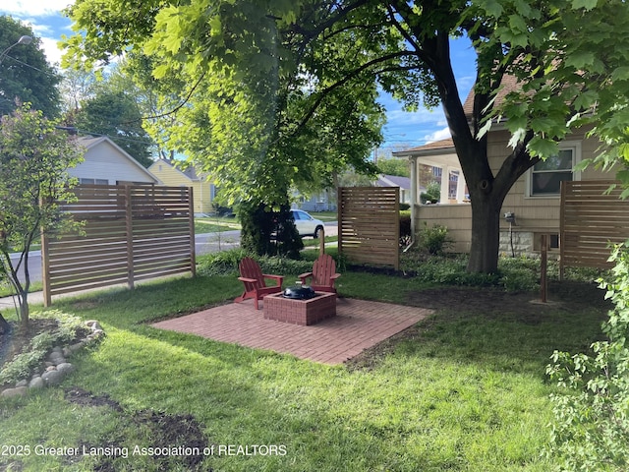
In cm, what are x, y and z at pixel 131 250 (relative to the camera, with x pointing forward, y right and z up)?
(833, -377, -29)

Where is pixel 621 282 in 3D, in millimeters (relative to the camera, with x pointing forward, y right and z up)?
(2133, 1616, -246)

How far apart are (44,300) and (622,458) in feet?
26.1

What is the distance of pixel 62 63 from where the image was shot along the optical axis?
6.09 metres

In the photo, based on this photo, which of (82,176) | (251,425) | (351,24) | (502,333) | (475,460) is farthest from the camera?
(82,176)

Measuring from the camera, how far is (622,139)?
2.04 meters

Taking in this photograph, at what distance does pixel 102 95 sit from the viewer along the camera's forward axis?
3709 cm

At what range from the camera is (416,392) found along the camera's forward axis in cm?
349

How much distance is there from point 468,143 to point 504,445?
658 cm

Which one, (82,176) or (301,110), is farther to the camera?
(82,176)

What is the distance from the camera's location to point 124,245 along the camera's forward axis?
823cm

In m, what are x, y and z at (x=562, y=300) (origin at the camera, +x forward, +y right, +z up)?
(6.78, 4.15, -1.08)

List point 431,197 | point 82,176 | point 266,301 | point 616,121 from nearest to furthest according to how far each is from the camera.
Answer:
point 616,121 → point 266,301 → point 82,176 → point 431,197

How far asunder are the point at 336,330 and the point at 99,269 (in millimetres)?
5007

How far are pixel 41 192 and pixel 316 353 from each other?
381 cm

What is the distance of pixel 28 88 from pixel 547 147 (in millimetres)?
39040

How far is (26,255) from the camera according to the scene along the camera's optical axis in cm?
499

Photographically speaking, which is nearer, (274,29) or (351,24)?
(274,29)

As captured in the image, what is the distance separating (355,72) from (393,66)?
2.34 metres

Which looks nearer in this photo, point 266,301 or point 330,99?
point 266,301

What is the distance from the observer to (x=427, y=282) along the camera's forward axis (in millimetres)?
8492

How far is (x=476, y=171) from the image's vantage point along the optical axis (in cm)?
810

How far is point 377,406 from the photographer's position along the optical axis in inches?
128
